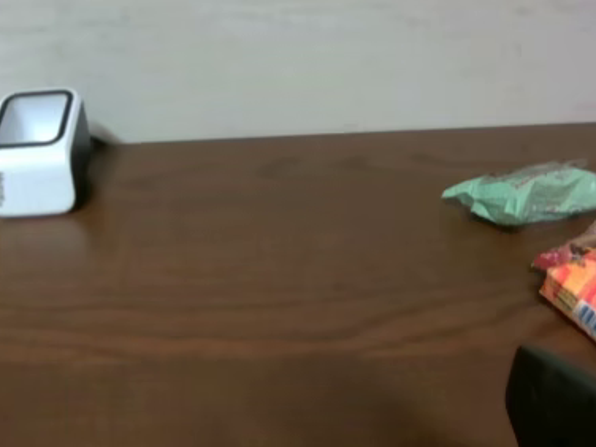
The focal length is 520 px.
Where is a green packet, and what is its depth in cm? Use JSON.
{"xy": [550, 191], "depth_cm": 40.4}
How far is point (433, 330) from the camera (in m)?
0.332
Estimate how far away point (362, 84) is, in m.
0.581
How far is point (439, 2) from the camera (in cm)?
53.3
